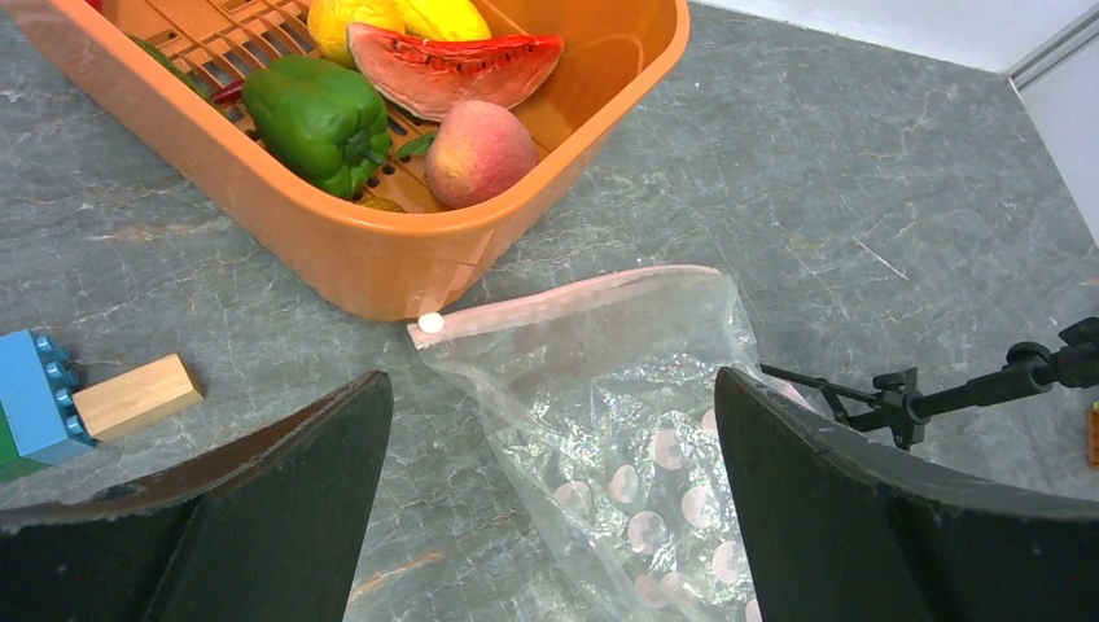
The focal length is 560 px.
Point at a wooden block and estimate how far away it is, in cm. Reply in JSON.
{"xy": [127, 402], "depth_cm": 29.1}
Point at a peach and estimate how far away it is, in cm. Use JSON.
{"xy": [482, 154], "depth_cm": 34.2}
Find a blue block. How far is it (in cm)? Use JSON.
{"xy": [51, 437], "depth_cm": 27.0}
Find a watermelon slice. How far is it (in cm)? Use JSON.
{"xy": [429, 74], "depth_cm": 38.4}
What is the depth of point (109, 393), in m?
0.290
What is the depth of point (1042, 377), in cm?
32.2
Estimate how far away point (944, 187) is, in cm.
63.1
